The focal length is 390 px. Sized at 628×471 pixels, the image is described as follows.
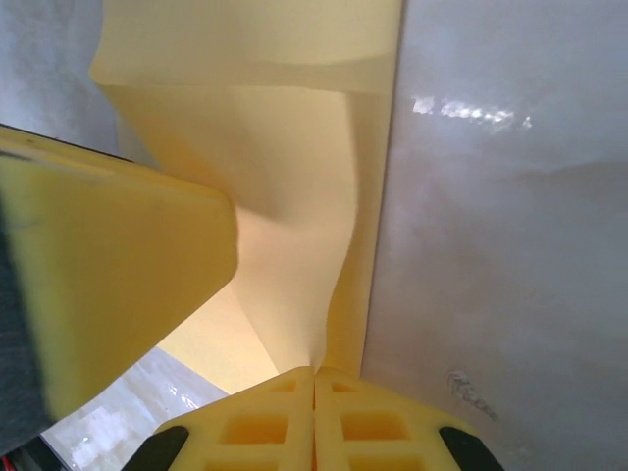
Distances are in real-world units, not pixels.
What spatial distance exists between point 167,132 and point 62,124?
0.067 meters

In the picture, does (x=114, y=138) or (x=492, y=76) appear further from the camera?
(x=114, y=138)

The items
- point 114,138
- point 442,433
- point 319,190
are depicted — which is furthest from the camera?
point 114,138

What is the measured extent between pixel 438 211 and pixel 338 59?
1.38 inches

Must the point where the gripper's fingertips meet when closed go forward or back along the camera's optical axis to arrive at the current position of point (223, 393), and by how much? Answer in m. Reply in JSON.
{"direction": "forward", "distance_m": 0.034}

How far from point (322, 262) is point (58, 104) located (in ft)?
0.401

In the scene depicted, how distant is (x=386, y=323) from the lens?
0.280ft

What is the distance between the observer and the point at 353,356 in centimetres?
9.1

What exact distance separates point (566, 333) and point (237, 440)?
0.061 meters

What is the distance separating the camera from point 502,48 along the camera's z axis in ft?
0.199

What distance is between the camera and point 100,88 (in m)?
0.119

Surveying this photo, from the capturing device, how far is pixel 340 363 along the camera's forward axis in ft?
0.308

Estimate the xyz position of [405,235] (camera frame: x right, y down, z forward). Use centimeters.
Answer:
(1.8, -0.1, 7.8)

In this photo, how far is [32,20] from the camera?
0.447 ft

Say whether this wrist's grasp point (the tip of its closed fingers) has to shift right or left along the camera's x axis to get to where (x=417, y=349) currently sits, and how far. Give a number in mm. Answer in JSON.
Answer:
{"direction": "right", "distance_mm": 21}

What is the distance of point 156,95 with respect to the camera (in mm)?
103

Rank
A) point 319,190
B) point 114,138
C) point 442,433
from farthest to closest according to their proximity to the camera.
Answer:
point 114,138, point 319,190, point 442,433

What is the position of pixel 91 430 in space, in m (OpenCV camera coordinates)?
(-0.122, 0.105, 0.209)

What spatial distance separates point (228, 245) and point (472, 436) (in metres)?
0.059

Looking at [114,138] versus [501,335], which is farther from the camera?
[114,138]

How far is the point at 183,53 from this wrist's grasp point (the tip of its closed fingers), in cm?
8.9

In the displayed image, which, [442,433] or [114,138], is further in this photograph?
[114,138]

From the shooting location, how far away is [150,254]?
0.064m

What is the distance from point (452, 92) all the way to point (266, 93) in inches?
1.55

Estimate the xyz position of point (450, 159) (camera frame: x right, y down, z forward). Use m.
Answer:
(0.025, -0.014, 0.069)

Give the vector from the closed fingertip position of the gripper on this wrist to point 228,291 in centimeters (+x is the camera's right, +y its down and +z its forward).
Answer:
(-2.6, -2.0, 1.9)

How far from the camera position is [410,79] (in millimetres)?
70
